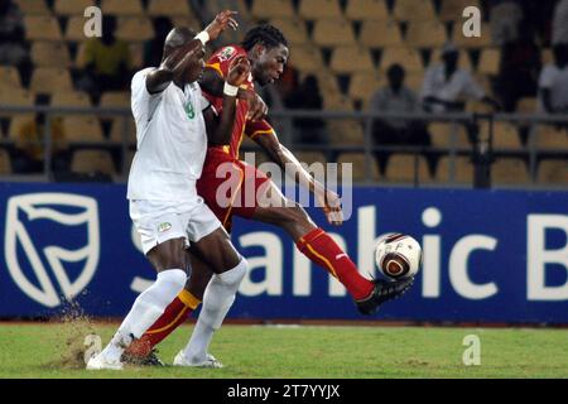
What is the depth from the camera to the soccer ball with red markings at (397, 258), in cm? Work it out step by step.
Edges: (373, 256), (421, 256)
Real size across the line of sight ≈ 30.4 cm
Apparent size = 421 − 373 = 48 px
Focal length ≈ 1520 px
Distance from the camera = focal length × real size / apparent size = 1520 × 30.4 / 48 = 962.7 cm
